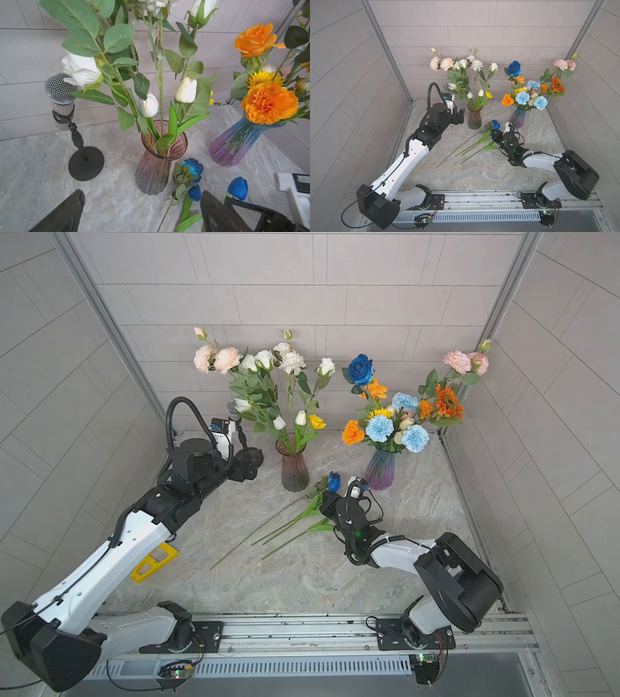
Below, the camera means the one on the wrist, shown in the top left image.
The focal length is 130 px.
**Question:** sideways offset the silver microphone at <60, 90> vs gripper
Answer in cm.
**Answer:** left: 13.7 cm

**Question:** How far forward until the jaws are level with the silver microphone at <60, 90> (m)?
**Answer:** 0.152 m

